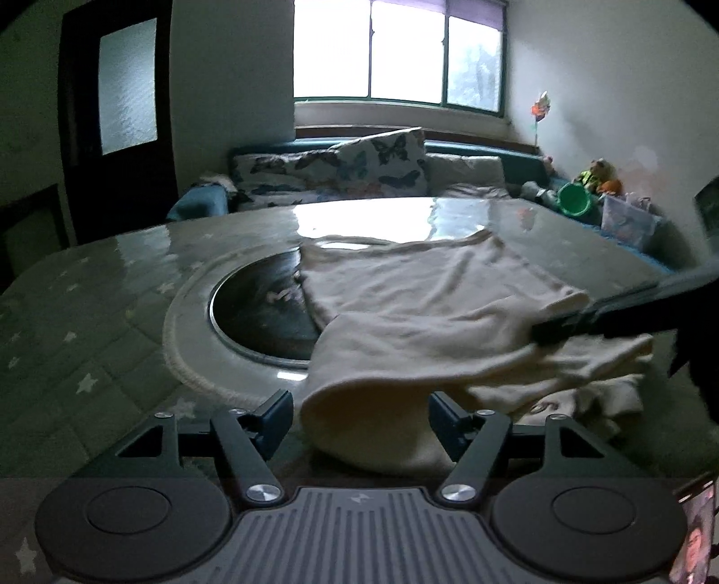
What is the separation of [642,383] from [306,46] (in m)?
2.909

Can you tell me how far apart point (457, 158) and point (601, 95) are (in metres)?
1.262

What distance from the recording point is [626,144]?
1.446 metres

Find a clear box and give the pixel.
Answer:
(629, 220)

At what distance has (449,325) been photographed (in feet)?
0.796

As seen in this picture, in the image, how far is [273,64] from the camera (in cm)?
151.4

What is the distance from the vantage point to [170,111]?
1469 millimetres

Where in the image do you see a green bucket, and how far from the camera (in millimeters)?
[575, 200], 1789 millimeters

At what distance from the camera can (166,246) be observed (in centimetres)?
44.4

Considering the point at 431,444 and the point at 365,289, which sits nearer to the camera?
the point at 431,444

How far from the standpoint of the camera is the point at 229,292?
1.083 feet

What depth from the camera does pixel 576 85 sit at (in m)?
1.661

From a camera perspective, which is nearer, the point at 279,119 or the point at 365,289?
the point at 365,289

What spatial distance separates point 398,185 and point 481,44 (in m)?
2.000

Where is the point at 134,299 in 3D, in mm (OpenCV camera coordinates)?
(-257, -17, 311)

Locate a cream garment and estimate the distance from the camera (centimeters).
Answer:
(427,288), 33.0 centimeters

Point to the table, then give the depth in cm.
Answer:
(90, 324), 26.8 cm

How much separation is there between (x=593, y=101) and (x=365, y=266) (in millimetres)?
2500

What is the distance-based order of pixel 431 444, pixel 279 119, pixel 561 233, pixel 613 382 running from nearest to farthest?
pixel 431 444 < pixel 613 382 < pixel 561 233 < pixel 279 119

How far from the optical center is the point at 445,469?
0.151 m

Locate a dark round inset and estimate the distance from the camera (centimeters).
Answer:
(261, 310), 30.4 centimeters

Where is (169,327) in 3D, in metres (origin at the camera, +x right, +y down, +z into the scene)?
(-0.179, 0.012, 0.271)
